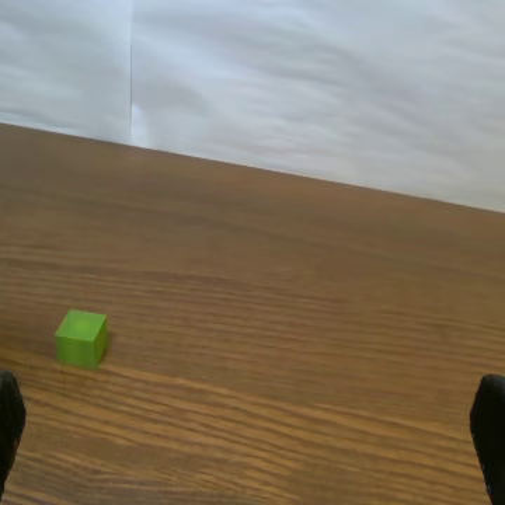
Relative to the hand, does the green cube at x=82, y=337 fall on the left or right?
left

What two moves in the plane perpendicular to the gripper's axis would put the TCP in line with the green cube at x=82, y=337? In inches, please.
left 4.4, down 4.6

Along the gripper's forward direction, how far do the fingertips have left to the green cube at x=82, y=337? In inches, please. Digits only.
6.6

